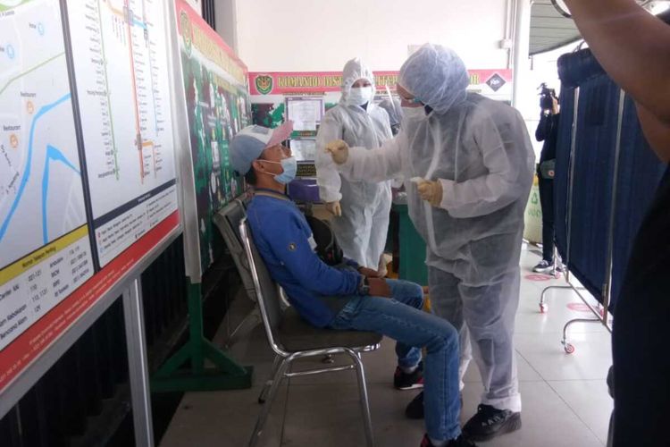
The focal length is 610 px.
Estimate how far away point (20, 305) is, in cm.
167.9
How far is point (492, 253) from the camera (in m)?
2.697
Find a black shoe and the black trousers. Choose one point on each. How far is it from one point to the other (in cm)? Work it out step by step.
Black shoe: pixel (491, 423), depth ≈ 284.6 cm
Black trousers: pixel (547, 217), depth ≈ 490.7 cm
Offset across the image ≈ 137.3 cm
Depth offset = 490.7 − 284.6 = 206.1 cm
Straight-line distance = √(offset across the image² + depth offset²) = √(137.3² + 206.1²) = 247.6 cm
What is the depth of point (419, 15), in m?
6.087
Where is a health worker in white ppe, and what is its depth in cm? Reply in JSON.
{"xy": [461, 215], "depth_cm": 265.9}
